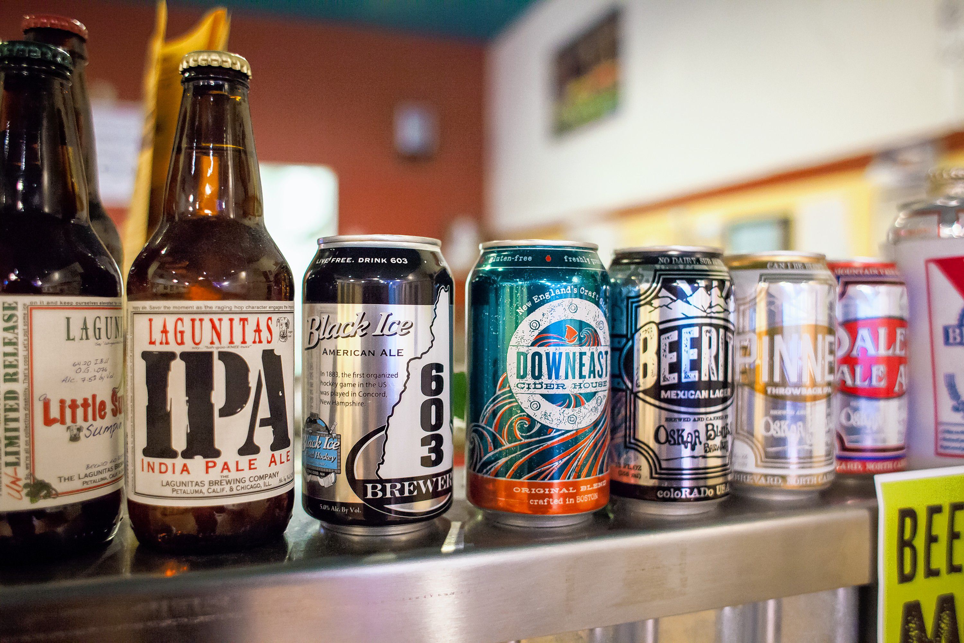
(1) Who's closer to the camera, the red and white can @ [870, 367] or the 603 black ice can @ [377, 384]?
Solution: 603 black ice can
(2) How much does the beer bottle @ [212, 336] measure along its longest side (cm)?
Solution: 20.2
(3) Determine whether the beer bottle @ [212, 336] or the silver can @ [671, 377] is closer to the camera.
Solution: beer bottle
(4) Test: the teal blue can @ [537, 382] width greater than 14 cm?
Solution: nope
(5) the depth at the teal blue can @ [537, 382] (cm)?
Solution: 38.7
(6) To pick up the silver can @ [671, 377], how wide is it across (cm)?
Solution: 5.6
